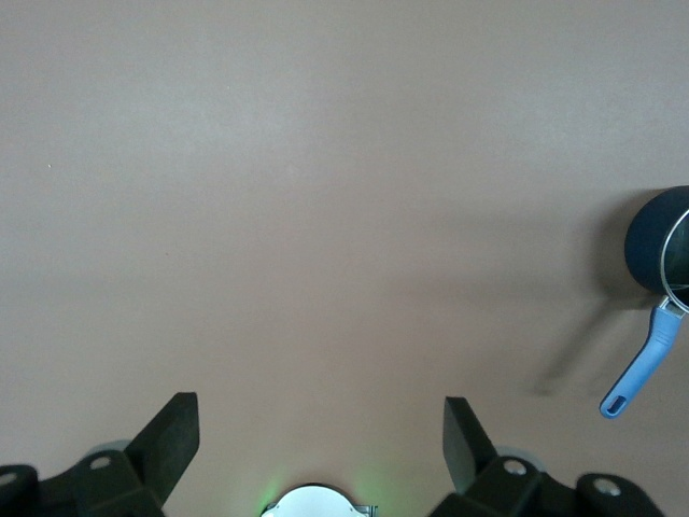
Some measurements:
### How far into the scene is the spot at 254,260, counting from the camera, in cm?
About 62.2 cm.

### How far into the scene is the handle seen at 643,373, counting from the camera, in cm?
About 55.0 cm.

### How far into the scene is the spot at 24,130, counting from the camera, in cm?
About 58.7 cm.

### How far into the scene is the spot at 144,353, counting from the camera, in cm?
About 66.3 cm.

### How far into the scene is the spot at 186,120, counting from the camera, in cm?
About 57.9 cm.

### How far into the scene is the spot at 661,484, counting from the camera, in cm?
About 69.3 cm.

